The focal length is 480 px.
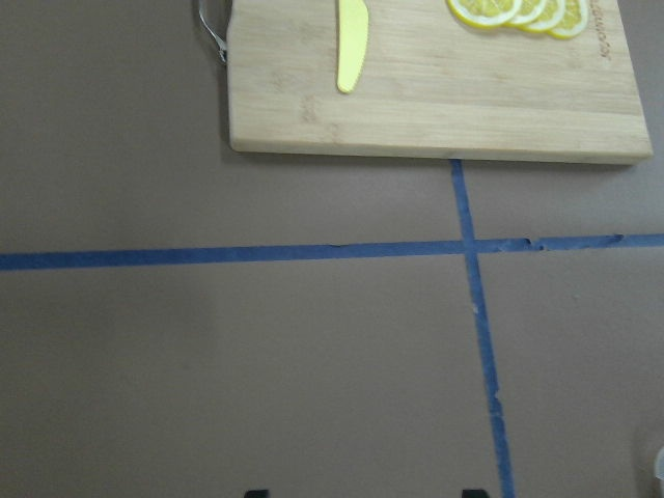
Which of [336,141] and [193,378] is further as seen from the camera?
[336,141]

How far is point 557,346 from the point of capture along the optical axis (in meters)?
0.348

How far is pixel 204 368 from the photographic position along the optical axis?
293mm

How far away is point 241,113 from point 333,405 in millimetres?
198

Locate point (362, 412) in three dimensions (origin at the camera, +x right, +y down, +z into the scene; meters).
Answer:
(0.019, 0.103, 0.308)

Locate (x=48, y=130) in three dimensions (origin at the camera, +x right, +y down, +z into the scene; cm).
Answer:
(-17.9, -7.7, 30.3)

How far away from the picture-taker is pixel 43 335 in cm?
27.9

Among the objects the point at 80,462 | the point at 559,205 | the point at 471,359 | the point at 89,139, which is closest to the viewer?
the point at 80,462

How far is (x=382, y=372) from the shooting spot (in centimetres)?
31.6

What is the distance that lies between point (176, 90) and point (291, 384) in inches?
8.23

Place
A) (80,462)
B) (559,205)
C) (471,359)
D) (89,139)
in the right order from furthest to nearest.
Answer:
1. (559,205)
2. (471,359)
3. (89,139)
4. (80,462)

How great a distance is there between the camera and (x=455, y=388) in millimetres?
325

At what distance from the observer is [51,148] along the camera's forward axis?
301mm

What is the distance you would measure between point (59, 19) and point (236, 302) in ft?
0.732

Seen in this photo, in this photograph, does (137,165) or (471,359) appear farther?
(471,359)

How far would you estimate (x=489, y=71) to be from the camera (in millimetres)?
368

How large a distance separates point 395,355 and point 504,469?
0.105 m

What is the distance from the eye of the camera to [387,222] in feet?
1.114

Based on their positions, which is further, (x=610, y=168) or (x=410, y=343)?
(x=610, y=168)

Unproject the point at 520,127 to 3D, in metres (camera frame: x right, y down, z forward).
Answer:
(0.141, -0.094, 0.363)

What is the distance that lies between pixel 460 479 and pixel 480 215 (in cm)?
18.2

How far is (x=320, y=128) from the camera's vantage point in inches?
12.88

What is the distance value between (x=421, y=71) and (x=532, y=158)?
0.108m
